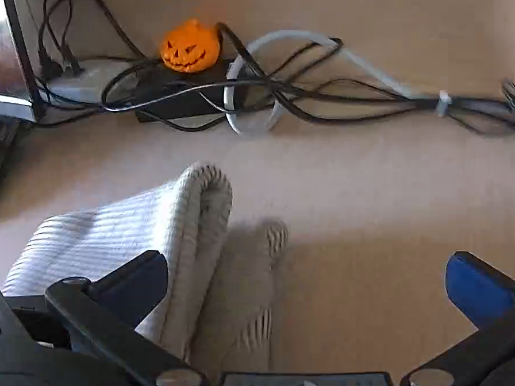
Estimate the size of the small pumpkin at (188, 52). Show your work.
Real size ≈ 5.0 cm
Endpoints: (179, 71), (203, 25)
Size in the image = √((203 − 179)² + (71 − 25)²) = 52 px
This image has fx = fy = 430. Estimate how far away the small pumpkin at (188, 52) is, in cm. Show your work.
Depth = focal length × real size / size in the image = 430 × 5.0 / 52 = 41.3 cm
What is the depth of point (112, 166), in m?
0.363
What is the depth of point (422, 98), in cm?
34.1
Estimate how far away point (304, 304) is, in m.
0.245
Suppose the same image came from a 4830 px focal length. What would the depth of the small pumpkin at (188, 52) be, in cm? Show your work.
Depth = focal length × real size / size in the image = 4830 × 5.0 / 52 = 464.4 cm
